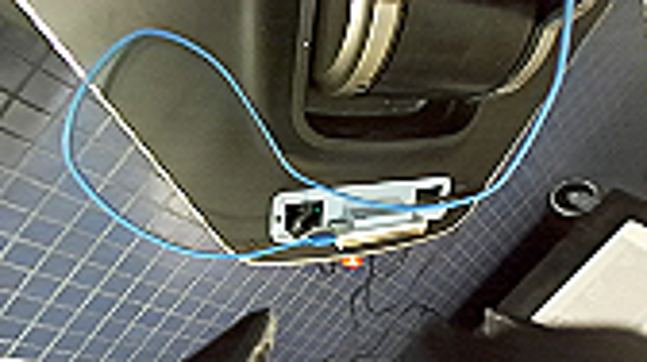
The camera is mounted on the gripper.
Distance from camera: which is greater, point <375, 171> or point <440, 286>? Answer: Point <440, 286>.
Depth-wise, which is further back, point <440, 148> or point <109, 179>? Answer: Point <109, 179>.
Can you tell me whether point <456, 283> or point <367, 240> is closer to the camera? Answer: Point <367, 240>.
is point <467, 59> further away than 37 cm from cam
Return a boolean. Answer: False
